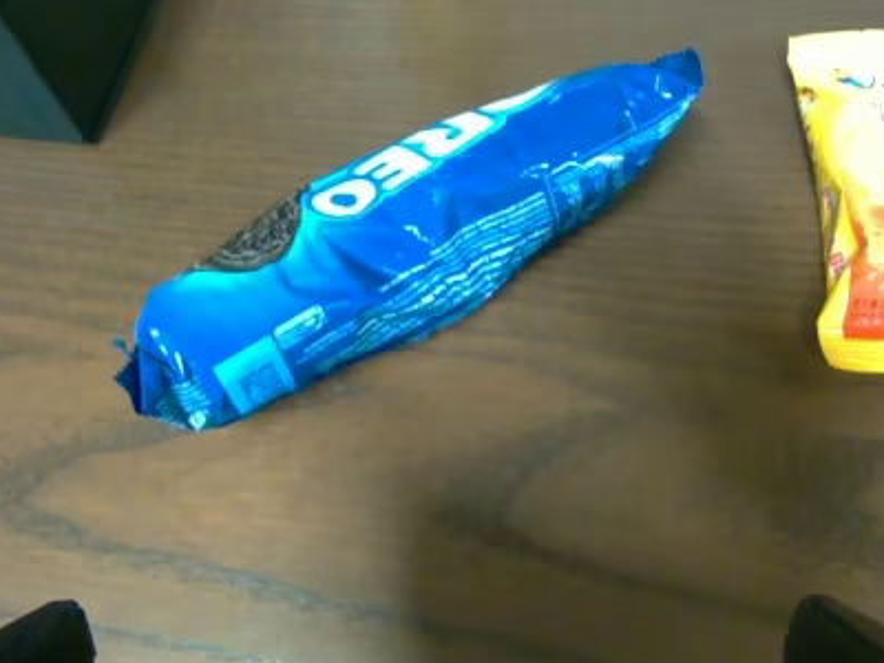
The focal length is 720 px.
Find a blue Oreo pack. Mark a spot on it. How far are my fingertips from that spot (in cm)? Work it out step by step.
Where the fingertips would meet: pixel (427, 656), depth ≈ 9.5 cm
Blue Oreo pack: pixel (379, 255), depth ≈ 19.3 cm
Forward = object depth − fingertip depth = 19.3 − 9.5 = 9.8 cm
Right of the fingertips ≈ -1.3 cm
Down from the fingertips ≈ -7.2 cm
Straight-line distance = √(forward² + right² + down²) = √(9.8² + (-1.3)² + (-7.2)²) = 12.2 cm
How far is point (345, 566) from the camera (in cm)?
19.6
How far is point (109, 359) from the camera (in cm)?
22.5
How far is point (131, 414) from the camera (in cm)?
21.7
